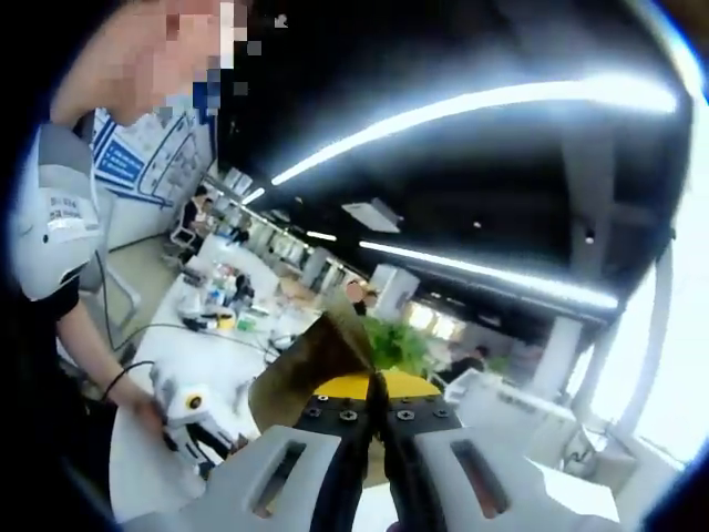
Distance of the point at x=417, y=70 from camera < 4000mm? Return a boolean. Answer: True
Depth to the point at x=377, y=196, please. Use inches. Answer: 150.1in
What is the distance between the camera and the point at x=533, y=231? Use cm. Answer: 259.3cm
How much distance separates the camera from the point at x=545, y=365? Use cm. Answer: 363.0cm
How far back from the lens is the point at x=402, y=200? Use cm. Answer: 356.7cm
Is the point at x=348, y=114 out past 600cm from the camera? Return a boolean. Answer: False
